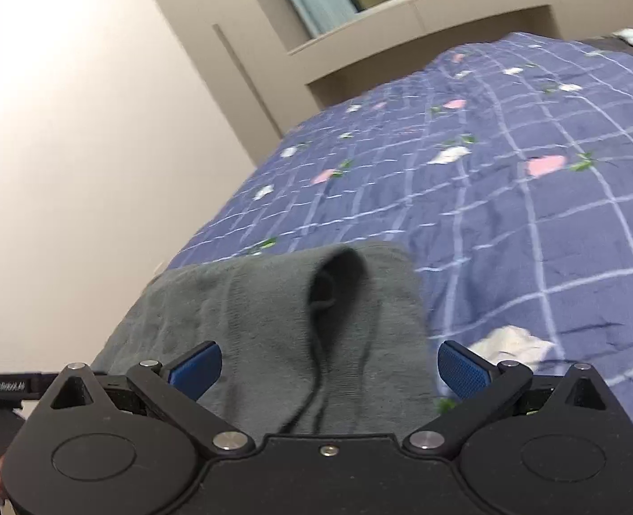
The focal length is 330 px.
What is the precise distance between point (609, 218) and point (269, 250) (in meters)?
0.362

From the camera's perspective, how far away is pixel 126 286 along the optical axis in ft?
3.914

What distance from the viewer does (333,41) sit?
1.421 meters

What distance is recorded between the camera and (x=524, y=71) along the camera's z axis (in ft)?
1.666

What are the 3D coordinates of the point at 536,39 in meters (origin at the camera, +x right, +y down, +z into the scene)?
(0.650, -0.661, 0.679)

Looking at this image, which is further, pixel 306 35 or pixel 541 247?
pixel 306 35

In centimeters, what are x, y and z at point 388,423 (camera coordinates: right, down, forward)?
(2.9, 6.8, 12.3)

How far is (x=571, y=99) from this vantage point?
1.062 ft

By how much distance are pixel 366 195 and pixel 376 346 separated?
0.930 ft

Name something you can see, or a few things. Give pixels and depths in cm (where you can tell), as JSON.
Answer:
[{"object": "dark drawstring", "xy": [298, 415]}, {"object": "ribbed waistband", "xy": [338, 277], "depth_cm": 17.2}]

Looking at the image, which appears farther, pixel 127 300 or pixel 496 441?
pixel 127 300

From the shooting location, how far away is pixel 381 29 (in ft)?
4.324

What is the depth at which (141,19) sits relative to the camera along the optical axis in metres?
1.346

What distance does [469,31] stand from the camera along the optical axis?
1261 millimetres

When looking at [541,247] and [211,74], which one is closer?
[541,247]

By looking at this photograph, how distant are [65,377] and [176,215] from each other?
154.1cm

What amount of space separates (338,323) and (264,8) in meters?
1.881

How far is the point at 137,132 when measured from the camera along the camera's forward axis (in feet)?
4.384
